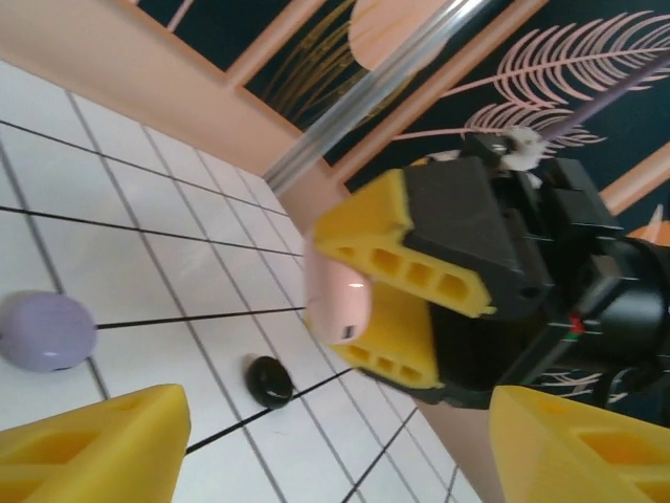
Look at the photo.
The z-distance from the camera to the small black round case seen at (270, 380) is 36 centimetres.
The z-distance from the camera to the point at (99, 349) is 27 centimetres.
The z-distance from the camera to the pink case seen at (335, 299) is 15 centimetres.
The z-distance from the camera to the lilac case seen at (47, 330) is 23 centimetres.
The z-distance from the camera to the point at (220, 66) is 58 centimetres.
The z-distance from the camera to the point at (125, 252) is 35 centimetres.
